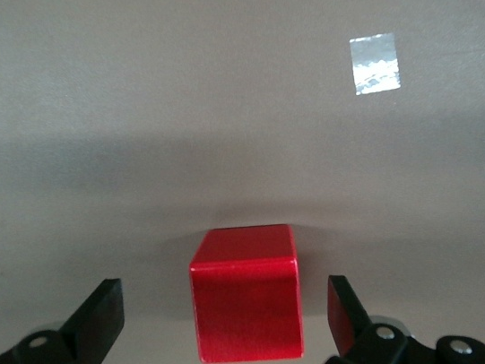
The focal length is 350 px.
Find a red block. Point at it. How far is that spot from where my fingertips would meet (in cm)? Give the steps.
Where the fingertips would meet: at (227, 284), depth ≈ 16.4 cm
Red block: at (243, 269), depth ≈ 15.7 cm
Ahead = object depth - fingertip depth = 15.7 - 16.4 = -0.7 cm
Right of the fingertips ≈ 0.8 cm
Down from the fingertips ≈ -1.0 cm
Straight-line distance = sqrt(ahead^2 + right^2 + down^2) = sqrt((-0.7)^2 + 0.8^2 + (-1.0)^2) = 1.5 cm
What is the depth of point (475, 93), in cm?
18.8
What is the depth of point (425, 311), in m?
0.202
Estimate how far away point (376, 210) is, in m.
0.197
